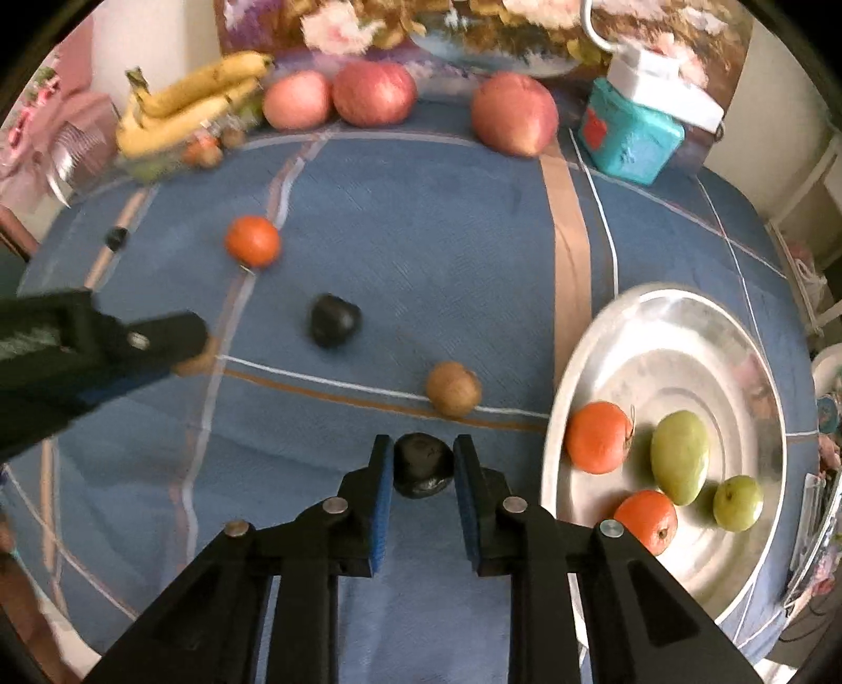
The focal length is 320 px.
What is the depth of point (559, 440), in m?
0.13
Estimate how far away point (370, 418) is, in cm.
16.1
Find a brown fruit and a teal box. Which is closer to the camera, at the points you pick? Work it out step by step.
Brown fruit: pixel (454, 390), depth ≈ 14.6 cm
Teal box: pixel (630, 141), depth ≈ 18.8 cm
Comparison: 14.6 < 18.8
Answer: brown fruit
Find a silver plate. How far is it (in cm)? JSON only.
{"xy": [662, 350], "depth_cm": 17.2}
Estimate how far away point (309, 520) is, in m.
0.07
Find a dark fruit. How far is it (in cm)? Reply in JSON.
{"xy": [422, 456], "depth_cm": 12.0}
